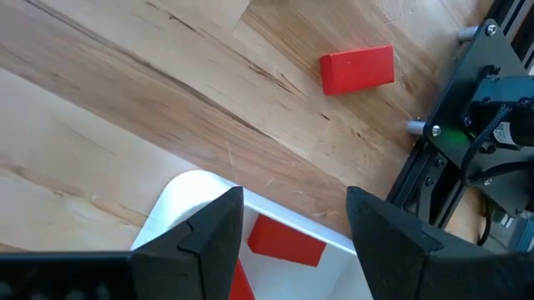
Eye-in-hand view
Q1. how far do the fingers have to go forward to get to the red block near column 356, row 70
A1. about 124 millimeters

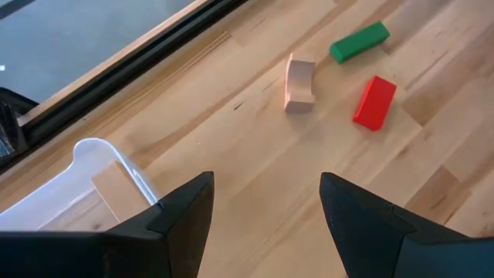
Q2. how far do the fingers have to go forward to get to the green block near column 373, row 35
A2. about 250 millimeters

